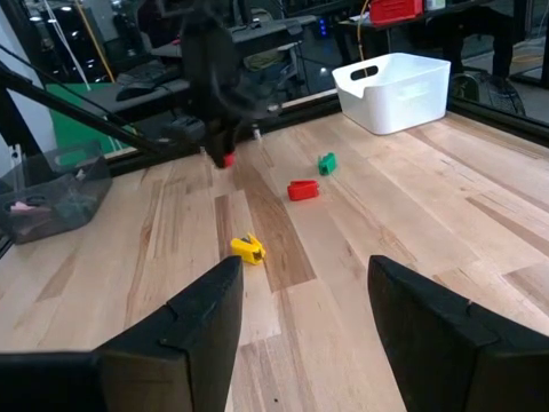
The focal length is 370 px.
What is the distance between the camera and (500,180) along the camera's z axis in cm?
40.1

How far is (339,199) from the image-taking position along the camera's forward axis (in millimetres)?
446

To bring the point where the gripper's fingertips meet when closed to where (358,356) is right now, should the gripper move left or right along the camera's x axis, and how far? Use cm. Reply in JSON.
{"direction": "right", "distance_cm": 4.8}

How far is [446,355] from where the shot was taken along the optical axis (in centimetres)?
6.7

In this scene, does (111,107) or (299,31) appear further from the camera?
(299,31)

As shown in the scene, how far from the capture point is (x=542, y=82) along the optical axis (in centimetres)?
279.6

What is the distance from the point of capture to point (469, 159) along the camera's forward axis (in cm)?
45.7

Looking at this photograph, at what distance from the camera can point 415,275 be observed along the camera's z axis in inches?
3.58

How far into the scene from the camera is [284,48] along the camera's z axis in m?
1.188

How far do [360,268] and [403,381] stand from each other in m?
0.254

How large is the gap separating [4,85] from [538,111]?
113.72 inches

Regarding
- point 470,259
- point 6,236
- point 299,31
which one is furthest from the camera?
point 299,31

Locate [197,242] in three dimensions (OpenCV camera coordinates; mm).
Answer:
(-92, 43, 440)

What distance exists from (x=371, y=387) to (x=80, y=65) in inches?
162.69

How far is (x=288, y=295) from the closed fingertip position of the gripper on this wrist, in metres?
0.224

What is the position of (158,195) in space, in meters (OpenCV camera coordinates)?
(-0.186, -0.017, 0.593)

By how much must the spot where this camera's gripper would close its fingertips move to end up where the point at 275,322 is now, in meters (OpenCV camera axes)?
(-0.010, 0.077, 0.193)

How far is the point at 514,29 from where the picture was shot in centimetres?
273.7

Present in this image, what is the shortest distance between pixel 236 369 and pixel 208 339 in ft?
0.735

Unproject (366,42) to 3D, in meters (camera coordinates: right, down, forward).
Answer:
(0.629, -1.116, 2.517)

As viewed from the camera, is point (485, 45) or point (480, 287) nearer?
point (480, 287)

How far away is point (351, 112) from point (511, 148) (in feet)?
0.907

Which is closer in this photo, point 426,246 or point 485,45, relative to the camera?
point 426,246

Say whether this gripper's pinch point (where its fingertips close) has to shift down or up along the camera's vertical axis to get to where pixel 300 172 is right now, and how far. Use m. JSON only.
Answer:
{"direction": "up", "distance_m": 0.068}

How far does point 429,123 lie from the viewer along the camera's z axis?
0.585 metres

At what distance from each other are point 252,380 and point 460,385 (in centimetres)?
22.3

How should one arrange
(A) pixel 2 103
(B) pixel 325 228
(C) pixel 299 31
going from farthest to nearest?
(C) pixel 299 31 > (A) pixel 2 103 > (B) pixel 325 228
